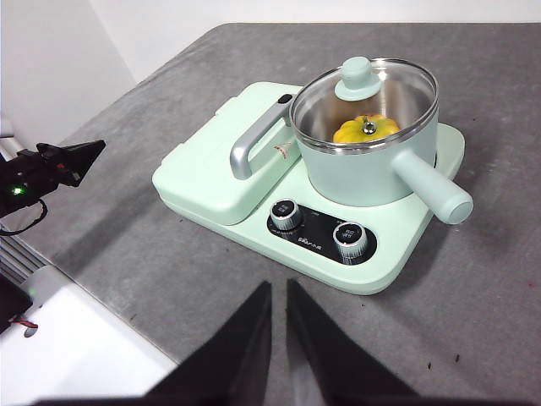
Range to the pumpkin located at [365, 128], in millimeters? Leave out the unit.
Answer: 414
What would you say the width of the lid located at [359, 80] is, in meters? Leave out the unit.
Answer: 0.100
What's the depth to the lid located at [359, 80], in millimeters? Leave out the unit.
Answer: 387
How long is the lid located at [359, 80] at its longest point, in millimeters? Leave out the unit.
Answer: 156
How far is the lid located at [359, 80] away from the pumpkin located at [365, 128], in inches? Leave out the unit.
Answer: 2.1
